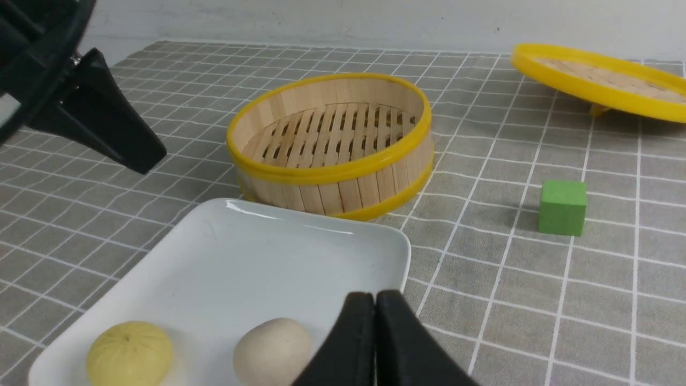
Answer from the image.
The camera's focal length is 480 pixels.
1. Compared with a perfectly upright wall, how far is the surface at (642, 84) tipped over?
80°.
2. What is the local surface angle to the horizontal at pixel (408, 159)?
89°.
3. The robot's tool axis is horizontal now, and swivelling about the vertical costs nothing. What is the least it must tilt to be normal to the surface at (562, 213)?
0°.
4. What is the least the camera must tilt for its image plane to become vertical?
35°.
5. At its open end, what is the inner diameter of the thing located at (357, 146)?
21.0 centimetres.
